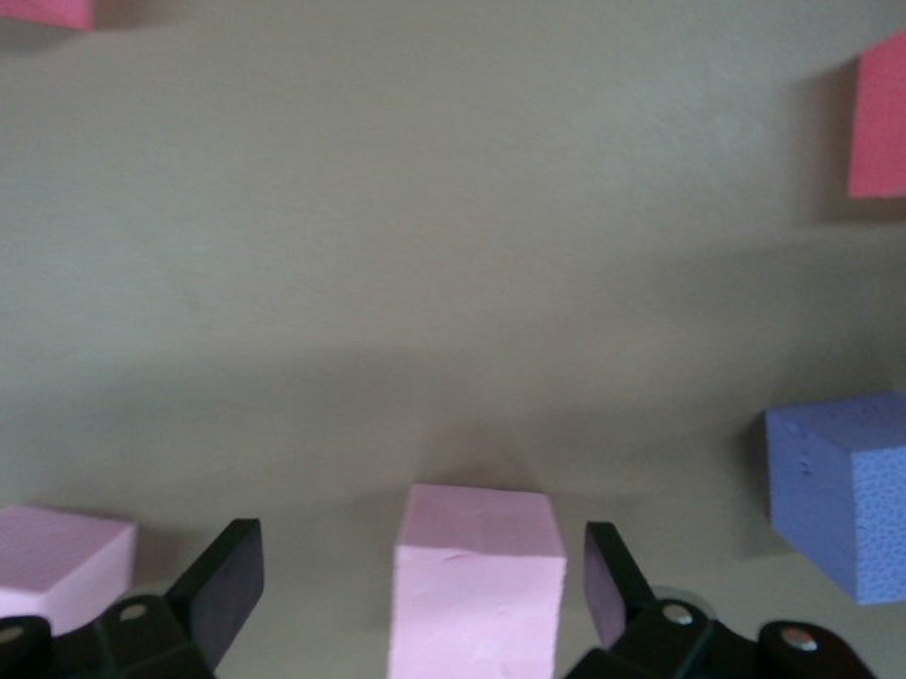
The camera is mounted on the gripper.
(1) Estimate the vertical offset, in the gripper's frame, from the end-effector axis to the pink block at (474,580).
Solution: Down by 2.5 cm
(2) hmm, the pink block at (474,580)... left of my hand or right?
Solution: right
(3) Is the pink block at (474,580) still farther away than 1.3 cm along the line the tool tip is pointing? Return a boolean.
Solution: True
